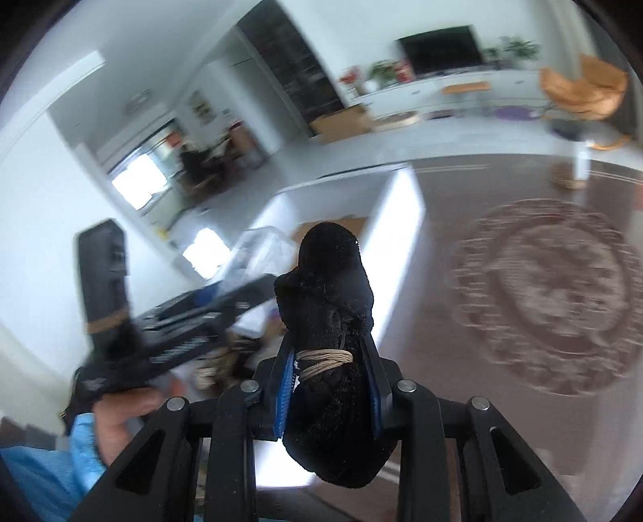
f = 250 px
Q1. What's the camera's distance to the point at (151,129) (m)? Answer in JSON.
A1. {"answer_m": 3.35}

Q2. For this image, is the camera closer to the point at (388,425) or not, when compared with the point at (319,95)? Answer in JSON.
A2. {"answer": true}

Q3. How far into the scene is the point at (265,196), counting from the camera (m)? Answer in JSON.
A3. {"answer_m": 2.74}

